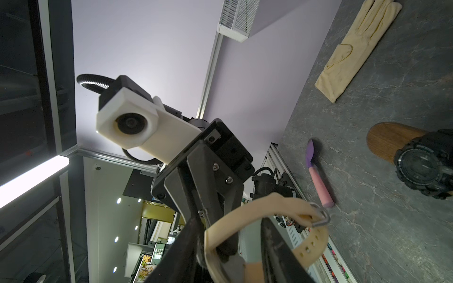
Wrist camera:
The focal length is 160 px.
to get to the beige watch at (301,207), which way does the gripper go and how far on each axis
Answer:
43 mm to the right; 11 mm up; 5 mm forward
